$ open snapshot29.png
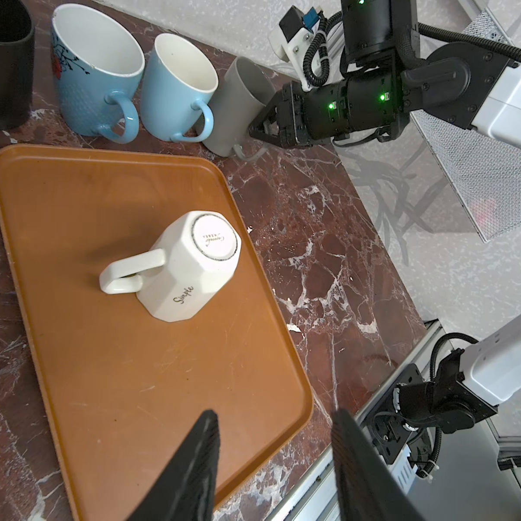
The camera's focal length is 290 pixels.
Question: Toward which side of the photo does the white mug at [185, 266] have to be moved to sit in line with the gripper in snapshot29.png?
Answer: right

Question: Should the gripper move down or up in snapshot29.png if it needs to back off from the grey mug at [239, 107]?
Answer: down

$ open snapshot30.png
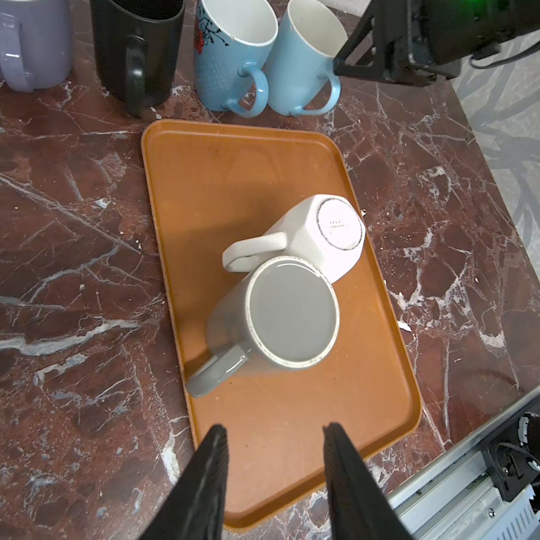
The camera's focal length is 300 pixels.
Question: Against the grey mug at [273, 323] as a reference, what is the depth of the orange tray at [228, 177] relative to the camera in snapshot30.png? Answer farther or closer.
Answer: farther

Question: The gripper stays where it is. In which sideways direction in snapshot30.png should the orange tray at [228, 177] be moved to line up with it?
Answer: right

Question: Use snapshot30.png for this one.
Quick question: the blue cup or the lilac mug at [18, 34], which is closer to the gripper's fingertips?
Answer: the lilac mug

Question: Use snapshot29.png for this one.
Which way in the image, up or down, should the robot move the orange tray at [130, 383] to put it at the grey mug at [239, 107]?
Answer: up

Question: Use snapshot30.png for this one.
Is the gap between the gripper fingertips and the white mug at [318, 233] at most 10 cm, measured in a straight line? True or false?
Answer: false

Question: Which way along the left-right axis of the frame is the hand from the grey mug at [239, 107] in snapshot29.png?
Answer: right

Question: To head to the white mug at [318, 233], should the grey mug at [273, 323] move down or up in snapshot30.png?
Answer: up

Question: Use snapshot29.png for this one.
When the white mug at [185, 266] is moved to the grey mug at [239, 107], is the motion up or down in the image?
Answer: up

